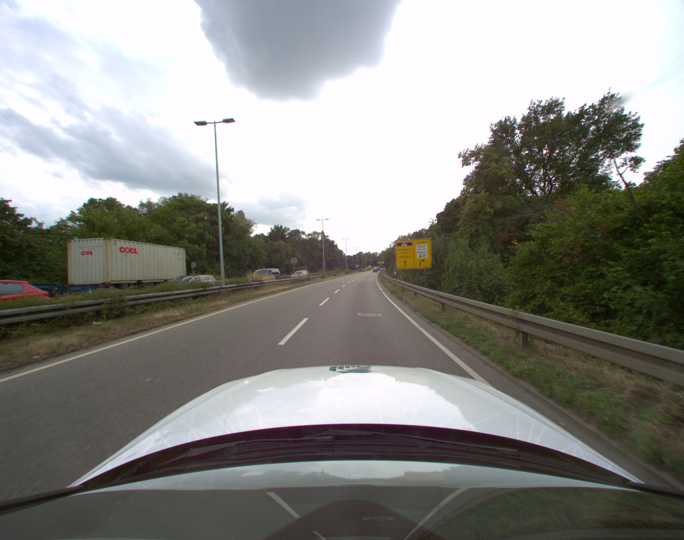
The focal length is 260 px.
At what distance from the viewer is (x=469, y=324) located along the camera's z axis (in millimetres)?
6182

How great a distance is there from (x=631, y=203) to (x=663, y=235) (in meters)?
1.24

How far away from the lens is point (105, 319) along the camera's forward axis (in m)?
7.39

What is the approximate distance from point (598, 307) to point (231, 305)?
41.0 ft

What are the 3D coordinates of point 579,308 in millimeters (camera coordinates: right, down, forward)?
(6687, 1145, 7350)

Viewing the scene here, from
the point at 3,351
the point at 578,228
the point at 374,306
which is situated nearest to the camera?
the point at 3,351

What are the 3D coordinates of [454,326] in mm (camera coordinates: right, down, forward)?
(2554, 1368, 6063)

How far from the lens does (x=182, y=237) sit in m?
40.0

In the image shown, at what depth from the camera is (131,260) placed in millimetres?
15766

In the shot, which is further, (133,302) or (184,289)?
(184,289)

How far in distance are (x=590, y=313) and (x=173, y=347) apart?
10.8m

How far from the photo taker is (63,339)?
5192mm

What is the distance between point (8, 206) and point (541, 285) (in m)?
33.9

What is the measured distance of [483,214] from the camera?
2064cm

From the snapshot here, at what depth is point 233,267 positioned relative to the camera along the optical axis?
46.0m

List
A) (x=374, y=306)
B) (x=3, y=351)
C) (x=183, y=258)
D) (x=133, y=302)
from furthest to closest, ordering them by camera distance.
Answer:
1. (x=183, y=258)
2. (x=374, y=306)
3. (x=133, y=302)
4. (x=3, y=351)

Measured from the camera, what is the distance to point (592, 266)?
7.49m

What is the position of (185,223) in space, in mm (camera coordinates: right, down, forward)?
(-23241, -6420, 36956)

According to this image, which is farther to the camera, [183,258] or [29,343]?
[183,258]

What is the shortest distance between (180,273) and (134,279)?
3.90m

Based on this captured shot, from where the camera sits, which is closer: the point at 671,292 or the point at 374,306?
the point at 671,292

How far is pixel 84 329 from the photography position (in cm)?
647

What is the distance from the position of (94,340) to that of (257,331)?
3243 millimetres
